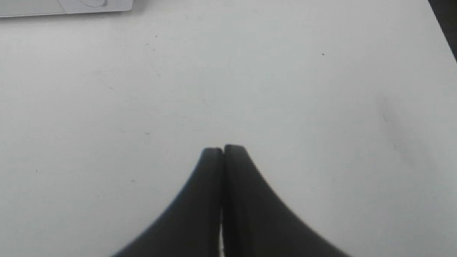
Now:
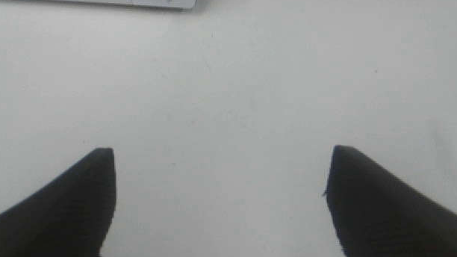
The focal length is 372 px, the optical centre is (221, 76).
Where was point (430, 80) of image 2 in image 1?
[373, 54]
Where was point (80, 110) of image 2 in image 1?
[27, 140]
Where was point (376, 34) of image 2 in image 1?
[319, 12]
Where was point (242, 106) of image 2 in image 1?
[194, 110]
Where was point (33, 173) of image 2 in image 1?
out of view
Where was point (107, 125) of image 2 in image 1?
[58, 152]
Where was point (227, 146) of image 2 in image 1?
[184, 155]
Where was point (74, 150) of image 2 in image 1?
[27, 185]
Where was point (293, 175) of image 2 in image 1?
hidden
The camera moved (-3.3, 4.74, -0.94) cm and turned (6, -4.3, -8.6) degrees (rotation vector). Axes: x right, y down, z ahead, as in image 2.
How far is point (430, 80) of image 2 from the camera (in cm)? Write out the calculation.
Match in image 1: (373, 54)
Lens distortion: small
Corrected for the turn = (373, 54) rotated by (-6, 4.3, 8.6) degrees = (406, 119)
Disparity in y = 119 - 80 = 39 px
Pixels from centre = 119 - 76 = 43 px
Depth = (focal length * move down - pixels from centre * move ahead) / disparity = (372 * 4.74 - 43 * (-0.94)) / 39 = (1763.28 - (-40.42)) / 39 = 1803.7 / 39 = 46.2 cm
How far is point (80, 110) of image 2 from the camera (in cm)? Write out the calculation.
Match in image 1: (27, 140)
Lens distortion: small
Corrected for the turn = (27, 140) rotated by (-6, 4.3, 8.6) degrees = (48, 150)
Disparity in y = 150 - 110 = 40 px
Pixels from centre = 150 - 76 = 74 px
Depth = (focal length * move down - pixels from centre * move ahead) / disparity = (372 * 4.74 - 74 * (-0.94)) / 40 = (1763.28 - (-69.56)) / 40 = 1832.84 / 40 = 45.8 cm
